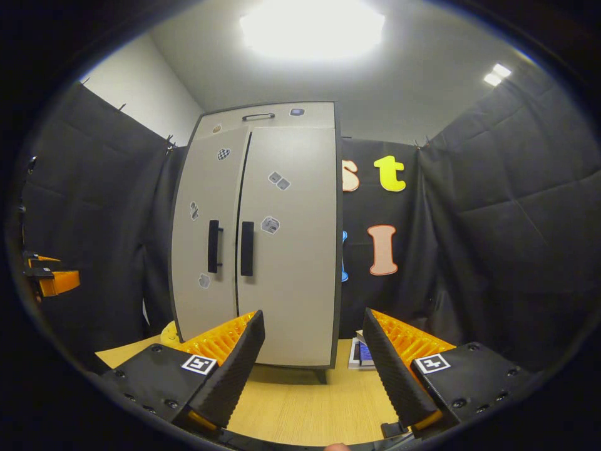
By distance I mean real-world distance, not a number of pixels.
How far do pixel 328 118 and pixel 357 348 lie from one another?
1.033 metres

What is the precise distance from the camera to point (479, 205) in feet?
2.020

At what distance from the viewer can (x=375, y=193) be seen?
3.643 feet

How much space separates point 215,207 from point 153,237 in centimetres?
71.6

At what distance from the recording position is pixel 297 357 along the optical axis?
0.435 metres

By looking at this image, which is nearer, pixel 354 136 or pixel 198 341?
pixel 198 341

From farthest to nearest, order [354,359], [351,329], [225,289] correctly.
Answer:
[351,329] > [354,359] > [225,289]

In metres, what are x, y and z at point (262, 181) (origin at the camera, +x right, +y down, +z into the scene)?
(-0.093, -0.121, 0.475)

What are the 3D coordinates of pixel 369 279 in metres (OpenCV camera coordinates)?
(0.377, 0.337, 1.030)

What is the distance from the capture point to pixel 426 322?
900mm

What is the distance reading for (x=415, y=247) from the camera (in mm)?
1020

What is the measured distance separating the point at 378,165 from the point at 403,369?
1.273 metres

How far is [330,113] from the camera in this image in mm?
604

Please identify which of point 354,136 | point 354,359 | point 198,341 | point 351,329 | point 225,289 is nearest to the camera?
point 198,341

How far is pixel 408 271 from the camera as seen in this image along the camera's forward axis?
3.294 ft

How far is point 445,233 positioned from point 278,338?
3.296 feet

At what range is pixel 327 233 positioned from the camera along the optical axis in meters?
0.476

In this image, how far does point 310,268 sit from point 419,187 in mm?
1041

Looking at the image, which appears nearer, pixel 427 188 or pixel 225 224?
pixel 225 224

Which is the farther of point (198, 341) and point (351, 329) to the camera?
point (351, 329)

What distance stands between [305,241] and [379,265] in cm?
74.2

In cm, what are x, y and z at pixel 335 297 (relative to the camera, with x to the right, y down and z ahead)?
(8.3, 20.1, 45.8)

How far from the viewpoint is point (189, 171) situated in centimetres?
52.8
